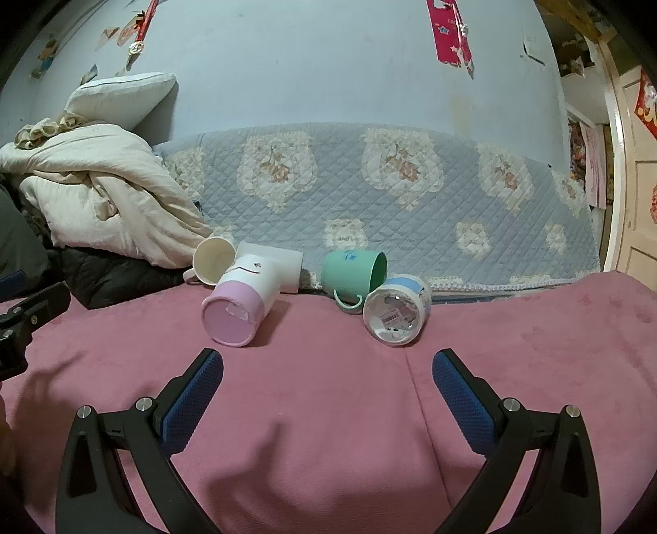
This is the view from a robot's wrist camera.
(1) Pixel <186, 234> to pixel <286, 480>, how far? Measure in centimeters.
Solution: 40.6 centimeters
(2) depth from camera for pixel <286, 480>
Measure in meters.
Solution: 0.120 meters
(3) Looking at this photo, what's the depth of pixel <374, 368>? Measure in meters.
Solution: 0.260 meters
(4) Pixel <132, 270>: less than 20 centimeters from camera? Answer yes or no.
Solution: no
